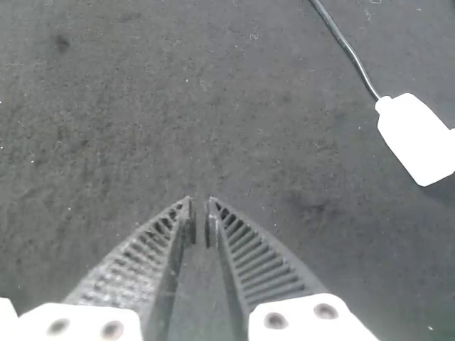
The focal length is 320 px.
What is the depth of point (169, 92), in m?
0.235
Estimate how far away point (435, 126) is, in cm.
17.6
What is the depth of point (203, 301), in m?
0.181
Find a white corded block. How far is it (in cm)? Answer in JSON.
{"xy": [418, 138], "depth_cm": 18.3}
